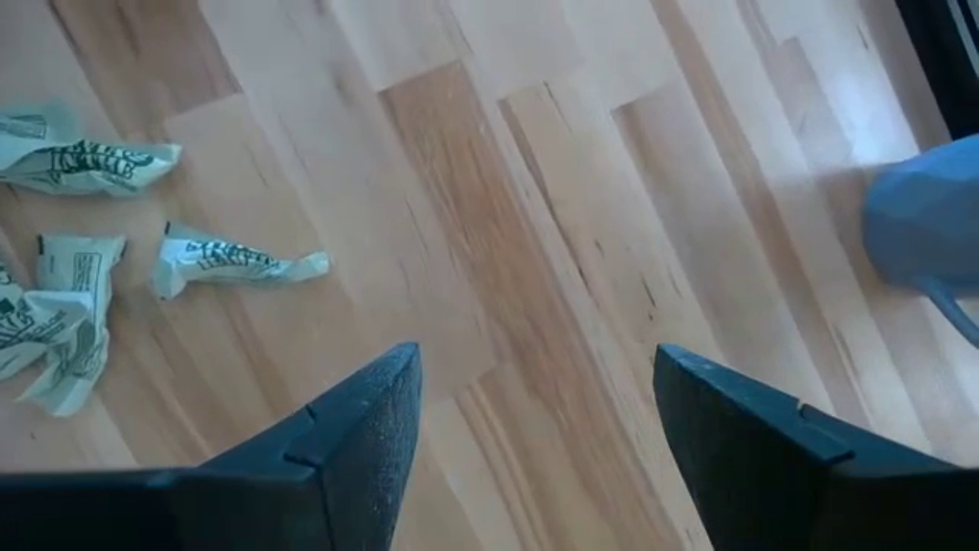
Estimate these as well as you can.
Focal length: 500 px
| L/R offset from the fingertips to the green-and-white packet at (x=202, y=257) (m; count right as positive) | -0.107 |
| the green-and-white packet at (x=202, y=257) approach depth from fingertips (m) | 0.060 |
